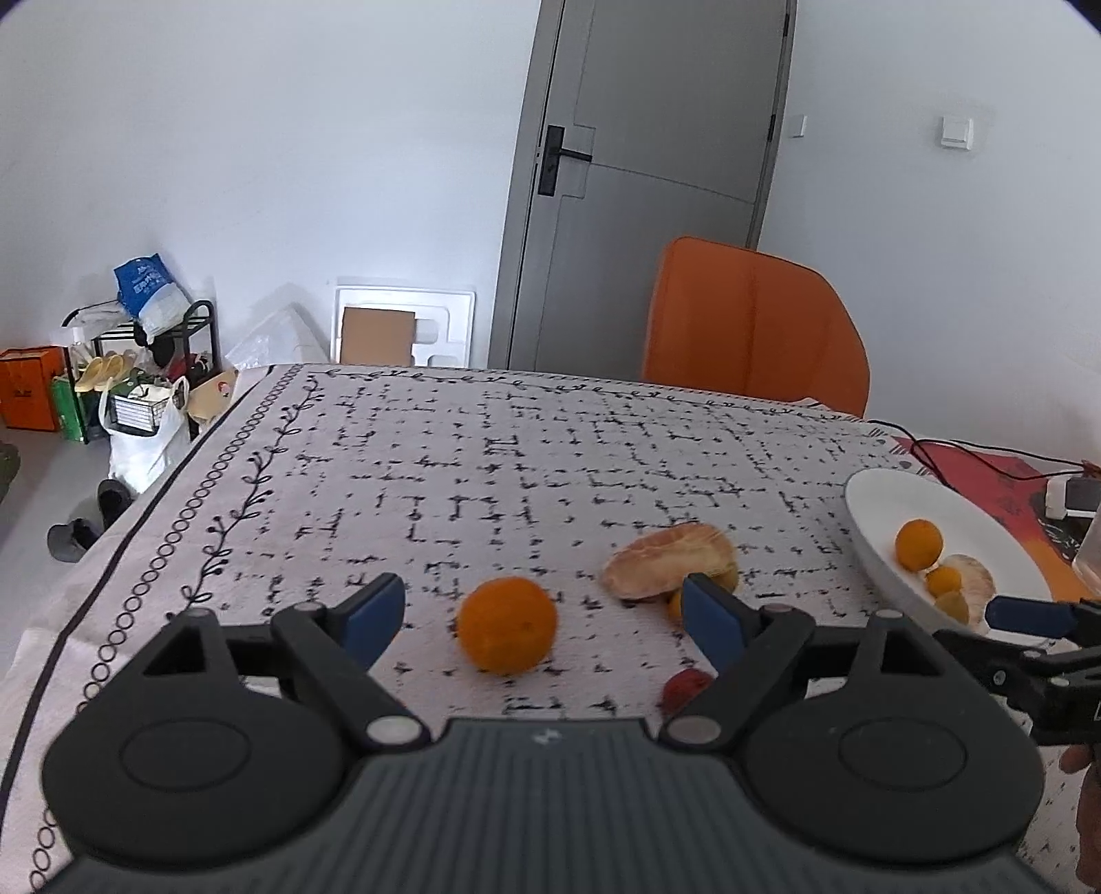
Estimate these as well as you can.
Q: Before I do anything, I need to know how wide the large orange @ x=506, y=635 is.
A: 4.2 cm
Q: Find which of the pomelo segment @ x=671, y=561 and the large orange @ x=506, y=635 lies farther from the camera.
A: The pomelo segment
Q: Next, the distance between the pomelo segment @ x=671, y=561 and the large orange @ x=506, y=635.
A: 9.9 cm
